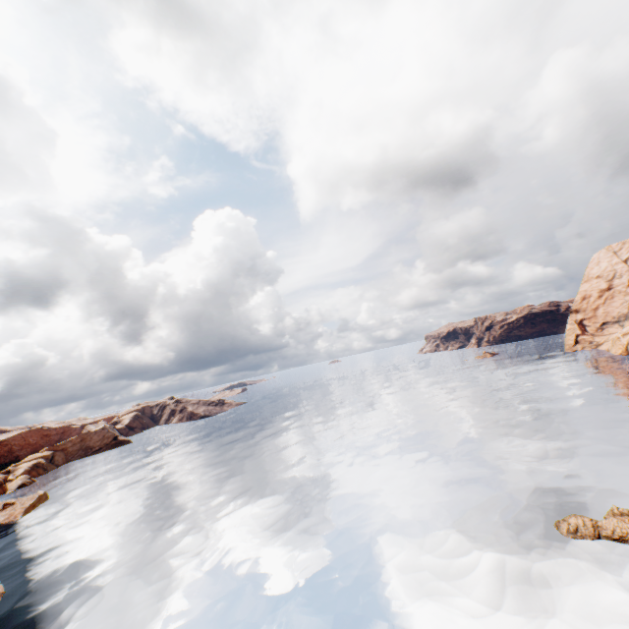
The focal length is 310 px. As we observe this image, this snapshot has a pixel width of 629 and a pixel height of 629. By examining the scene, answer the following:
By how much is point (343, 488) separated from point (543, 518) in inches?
731

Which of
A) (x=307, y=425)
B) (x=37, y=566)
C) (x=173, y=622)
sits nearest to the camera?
(x=173, y=622)

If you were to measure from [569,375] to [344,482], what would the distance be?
5398 cm

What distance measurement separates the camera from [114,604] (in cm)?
2392

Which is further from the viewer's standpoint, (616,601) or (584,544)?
(584,544)

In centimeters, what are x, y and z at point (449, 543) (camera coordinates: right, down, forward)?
(960, 1630, 2234)

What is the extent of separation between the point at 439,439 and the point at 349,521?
68.0ft

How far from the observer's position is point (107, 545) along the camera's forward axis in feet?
111

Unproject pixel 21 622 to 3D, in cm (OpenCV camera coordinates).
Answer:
(-2266, 2380, 2430)

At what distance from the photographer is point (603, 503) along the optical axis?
23.0 m

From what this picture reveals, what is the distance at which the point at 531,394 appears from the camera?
55031mm

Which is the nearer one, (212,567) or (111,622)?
(111,622)

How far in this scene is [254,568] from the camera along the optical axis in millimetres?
24500

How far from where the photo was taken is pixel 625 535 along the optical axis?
19.1 meters

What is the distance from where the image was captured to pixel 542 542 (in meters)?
20.6

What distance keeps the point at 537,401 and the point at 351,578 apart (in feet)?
146

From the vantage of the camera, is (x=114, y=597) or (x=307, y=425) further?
(x=307, y=425)

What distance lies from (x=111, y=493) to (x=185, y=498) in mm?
19514

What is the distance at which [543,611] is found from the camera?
15.9 m

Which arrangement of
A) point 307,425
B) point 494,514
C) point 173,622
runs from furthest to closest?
point 307,425
point 494,514
point 173,622

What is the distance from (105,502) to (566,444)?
6269 cm

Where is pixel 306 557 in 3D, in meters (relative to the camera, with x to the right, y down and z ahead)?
(-0.65, 18.84, 24.36)

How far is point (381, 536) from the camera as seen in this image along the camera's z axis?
24938 mm
